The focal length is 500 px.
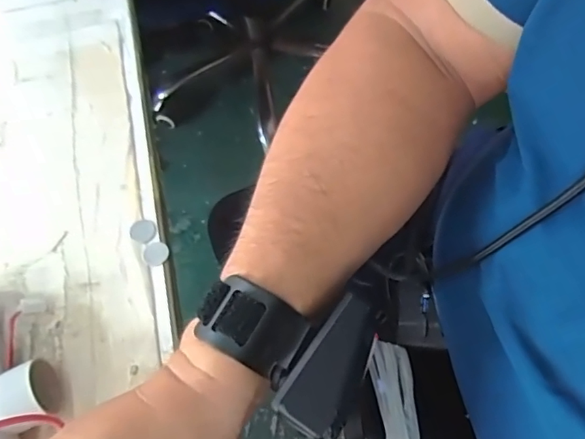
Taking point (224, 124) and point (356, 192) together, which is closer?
point (356, 192)

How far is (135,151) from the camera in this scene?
408 millimetres

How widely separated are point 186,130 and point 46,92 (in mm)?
953

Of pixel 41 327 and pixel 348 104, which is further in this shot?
pixel 41 327

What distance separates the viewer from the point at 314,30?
1499mm

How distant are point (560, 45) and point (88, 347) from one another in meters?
0.324

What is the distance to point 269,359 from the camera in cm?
25.5

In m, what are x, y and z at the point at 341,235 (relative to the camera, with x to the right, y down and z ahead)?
(0.027, 0.008, 0.267)

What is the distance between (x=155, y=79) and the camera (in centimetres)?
148.1

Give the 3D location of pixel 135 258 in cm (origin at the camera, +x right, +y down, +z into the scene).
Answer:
(-10.6, 2.5, 36.2)

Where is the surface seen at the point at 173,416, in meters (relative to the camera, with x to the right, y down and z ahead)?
(-0.051, 0.086, 0.235)

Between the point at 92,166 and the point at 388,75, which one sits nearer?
the point at 388,75

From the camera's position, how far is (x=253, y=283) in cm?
25.8

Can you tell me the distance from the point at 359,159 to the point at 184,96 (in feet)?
3.891

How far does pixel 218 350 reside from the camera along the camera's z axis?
0.813ft

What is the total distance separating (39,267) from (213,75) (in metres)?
1.057

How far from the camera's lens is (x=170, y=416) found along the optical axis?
9.25 inches

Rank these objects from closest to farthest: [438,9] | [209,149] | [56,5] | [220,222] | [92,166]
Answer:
[438,9], [92,166], [56,5], [220,222], [209,149]

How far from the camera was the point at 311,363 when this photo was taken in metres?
0.247

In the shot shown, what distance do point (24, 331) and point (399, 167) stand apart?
10.42 inches

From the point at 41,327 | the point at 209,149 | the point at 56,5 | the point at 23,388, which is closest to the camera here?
the point at 23,388

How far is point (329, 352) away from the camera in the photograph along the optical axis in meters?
0.250

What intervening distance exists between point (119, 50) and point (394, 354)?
35.5cm
